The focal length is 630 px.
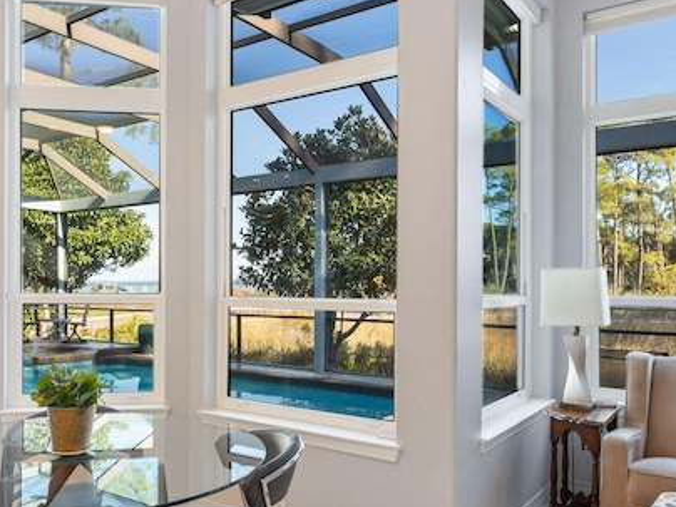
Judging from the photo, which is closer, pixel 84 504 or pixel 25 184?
pixel 84 504

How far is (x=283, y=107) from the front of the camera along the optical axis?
3404mm

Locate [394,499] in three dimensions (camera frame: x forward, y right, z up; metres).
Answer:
(2.79, 0.25, -1.11)

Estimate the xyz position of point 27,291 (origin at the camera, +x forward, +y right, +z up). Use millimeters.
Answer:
(3379, -1734, -213)

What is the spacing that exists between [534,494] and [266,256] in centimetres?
202

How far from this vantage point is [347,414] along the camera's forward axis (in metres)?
3.13

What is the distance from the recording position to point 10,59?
3429mm

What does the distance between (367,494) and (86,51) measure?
2.83 metres

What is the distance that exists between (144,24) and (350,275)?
189 cm

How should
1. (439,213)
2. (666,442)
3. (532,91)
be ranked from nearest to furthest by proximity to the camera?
(439,213), (666,442), (532,91)

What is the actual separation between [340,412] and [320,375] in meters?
0.21

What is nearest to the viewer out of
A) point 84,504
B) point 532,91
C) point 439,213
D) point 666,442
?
point 84,504

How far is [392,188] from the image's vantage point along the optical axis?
3043 millimetres

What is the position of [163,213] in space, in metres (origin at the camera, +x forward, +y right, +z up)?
(3.51, -0.99, 0.22)

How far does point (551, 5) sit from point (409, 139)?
1.83 metres

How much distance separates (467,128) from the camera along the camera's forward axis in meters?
2.87

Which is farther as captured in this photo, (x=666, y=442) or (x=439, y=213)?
(x=666, y=442)

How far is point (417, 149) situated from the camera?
2.84m

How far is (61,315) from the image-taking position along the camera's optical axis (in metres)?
3.42

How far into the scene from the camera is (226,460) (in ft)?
6.93

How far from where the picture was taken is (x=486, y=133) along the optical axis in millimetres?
3374

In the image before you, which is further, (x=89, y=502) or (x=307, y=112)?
(x=307, y=112)

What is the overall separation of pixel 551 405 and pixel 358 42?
2.27 meters
